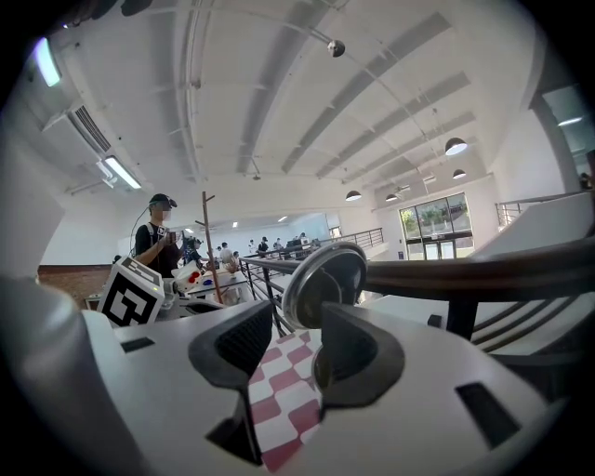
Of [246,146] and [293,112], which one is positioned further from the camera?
[246,146]

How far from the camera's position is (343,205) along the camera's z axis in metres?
5.986

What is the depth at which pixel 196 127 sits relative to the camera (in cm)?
195.7

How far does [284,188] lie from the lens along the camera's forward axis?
4.908m

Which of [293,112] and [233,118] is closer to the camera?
[233,118]

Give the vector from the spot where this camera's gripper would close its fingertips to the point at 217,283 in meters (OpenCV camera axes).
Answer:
(-0.674, 0.353, 0.938)

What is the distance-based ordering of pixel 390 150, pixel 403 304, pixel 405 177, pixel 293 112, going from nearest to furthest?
pixel 403 304 → pixel 293 112 → pixel 390 150 → pixel 405 177

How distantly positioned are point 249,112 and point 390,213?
6.799 m

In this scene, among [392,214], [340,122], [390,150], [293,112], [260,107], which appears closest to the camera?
[260,107]

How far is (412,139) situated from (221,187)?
6.316 meters

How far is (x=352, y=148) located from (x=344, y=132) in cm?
81.3

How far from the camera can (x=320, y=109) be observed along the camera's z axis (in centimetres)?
249.2

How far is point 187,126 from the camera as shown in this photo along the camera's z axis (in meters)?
1.656

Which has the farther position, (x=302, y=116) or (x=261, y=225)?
(x=261, y=225)

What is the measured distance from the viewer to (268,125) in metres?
2.394

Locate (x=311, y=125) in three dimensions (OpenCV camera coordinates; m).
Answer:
(0.338, -2.746, 3.017)

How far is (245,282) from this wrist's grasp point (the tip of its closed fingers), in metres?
1.983

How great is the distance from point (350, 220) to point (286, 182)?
10.376ft

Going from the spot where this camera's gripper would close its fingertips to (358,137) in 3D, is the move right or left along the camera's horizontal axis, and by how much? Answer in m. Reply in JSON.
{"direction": "right", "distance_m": 1.789}

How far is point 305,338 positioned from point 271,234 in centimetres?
527.7

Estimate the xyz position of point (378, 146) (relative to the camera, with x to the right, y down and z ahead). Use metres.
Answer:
(2.608, -2.867, 3.751)

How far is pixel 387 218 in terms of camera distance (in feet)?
20.292

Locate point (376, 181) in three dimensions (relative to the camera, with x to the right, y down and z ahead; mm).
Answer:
(3567, -2407, 5679)

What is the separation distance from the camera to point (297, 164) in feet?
14.910

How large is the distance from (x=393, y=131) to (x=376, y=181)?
2.872 m

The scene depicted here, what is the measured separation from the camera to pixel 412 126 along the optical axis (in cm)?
270.5

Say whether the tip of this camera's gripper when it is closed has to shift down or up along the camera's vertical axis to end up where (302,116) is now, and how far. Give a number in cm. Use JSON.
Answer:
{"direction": "up", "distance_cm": 273.9}
